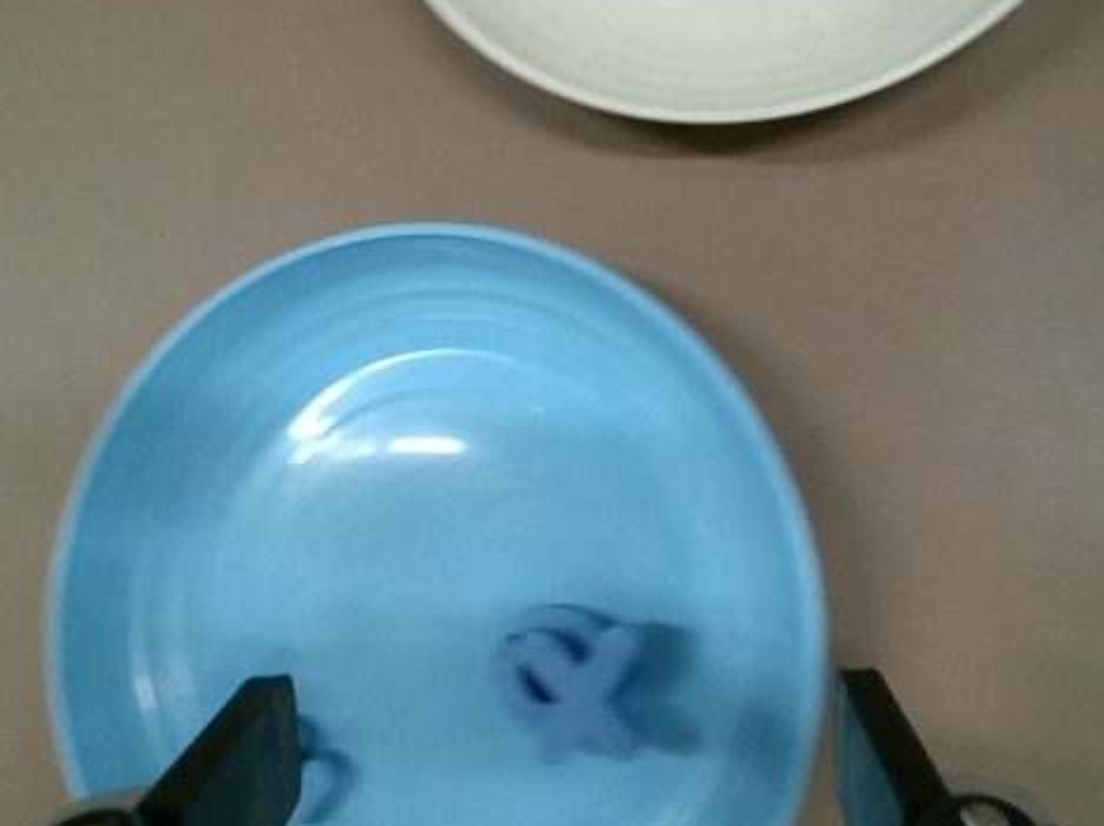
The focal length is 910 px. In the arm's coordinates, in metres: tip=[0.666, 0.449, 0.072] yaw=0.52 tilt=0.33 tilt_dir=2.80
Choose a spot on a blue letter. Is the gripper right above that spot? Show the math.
Blue letter: at (575, 688)
Where the gripper would land: (634, 629)
Error right in the picture ≈ -0.014 m
Error up in the picture ≈ -0.015 m
Picture right, in the arm's axes = (cos(yaw), sin(yaw)) = (cos(0.52), sin(0.52)) = (0.868, 0.497)
Picture up, in the arm's axes = (-sin(yaw), cos(yaw)) = (-0.497, 0.868)
Move = error right · picture right + error up · picture up = -0.014 · (0.868, 0.497) + (-0.015) · (-0.497, 0.868) = (-0.005, -0.020) m
New position = tip + move = (0.666, 0.449) + (-0.005, -0.020) = (0.661, 0.429) m
Length of the move = √((-0.005)² + (-0.020)²) = 0.021 m
Lined up (within 0.02 m)? 0.021 ≥ 0.02, so no
